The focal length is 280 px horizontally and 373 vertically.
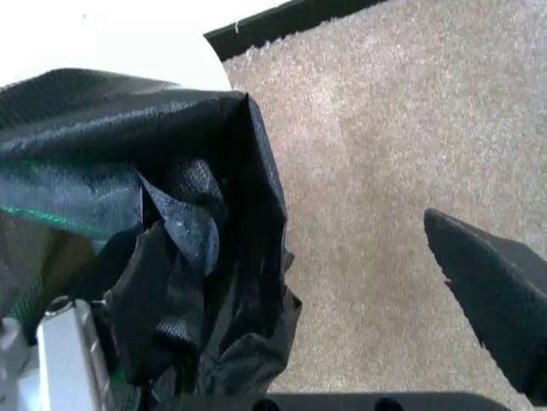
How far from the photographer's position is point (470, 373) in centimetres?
31.9

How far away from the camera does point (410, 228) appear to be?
387 millimetres

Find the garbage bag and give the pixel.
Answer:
[172, 213]

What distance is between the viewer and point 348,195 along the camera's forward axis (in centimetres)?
42.3

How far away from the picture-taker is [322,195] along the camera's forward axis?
1.416ft

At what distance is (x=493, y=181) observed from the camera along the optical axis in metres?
0.382

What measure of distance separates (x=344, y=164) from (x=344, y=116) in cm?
6.8

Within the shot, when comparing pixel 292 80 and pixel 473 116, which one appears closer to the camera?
pixel 473 116

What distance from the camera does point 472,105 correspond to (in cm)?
42.3

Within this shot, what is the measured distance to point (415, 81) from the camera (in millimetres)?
455

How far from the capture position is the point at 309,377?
1.159 feet

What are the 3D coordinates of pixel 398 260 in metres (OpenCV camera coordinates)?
(0.175, 0.055, 0.379)

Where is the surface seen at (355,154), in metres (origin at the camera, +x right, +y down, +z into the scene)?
(0.133, -0.062, 0.439)

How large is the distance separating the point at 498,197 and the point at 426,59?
0.203 meters

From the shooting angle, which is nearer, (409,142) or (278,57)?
(409,142)

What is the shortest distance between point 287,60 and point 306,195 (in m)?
0.214

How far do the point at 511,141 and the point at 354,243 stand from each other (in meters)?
0.250
